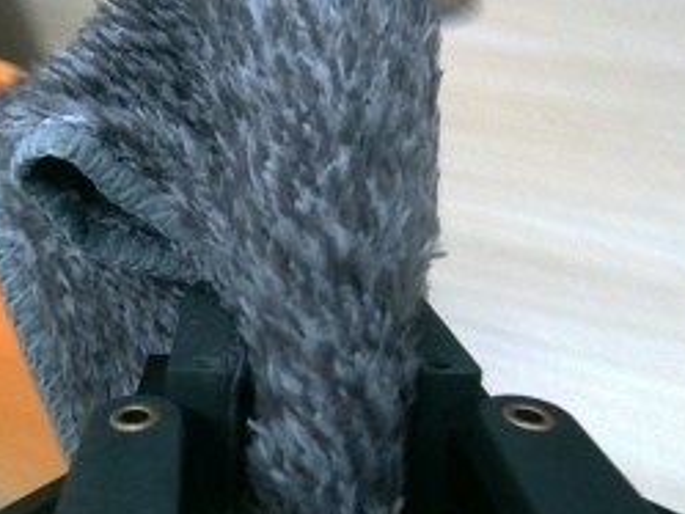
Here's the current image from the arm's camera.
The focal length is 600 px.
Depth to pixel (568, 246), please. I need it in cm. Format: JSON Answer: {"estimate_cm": 25.6}
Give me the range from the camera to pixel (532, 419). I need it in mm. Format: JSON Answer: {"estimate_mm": 74}
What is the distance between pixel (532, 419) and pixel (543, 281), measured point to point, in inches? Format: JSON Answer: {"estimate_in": 7.1}
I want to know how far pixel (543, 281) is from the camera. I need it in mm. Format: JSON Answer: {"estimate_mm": 245}
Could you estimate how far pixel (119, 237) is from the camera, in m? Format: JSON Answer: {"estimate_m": 0.092}
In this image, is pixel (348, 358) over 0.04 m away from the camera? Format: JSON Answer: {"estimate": true}
